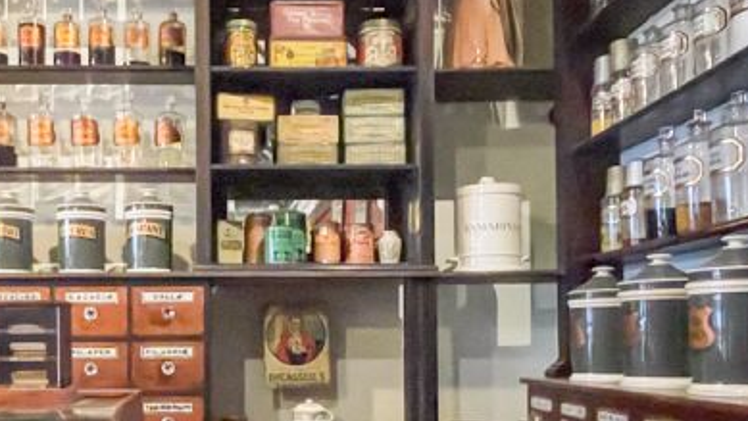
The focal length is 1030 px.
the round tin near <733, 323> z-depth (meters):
1.67
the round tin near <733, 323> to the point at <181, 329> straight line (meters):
1.31
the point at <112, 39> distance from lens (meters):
2.89
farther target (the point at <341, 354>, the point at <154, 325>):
point at <341, 354>
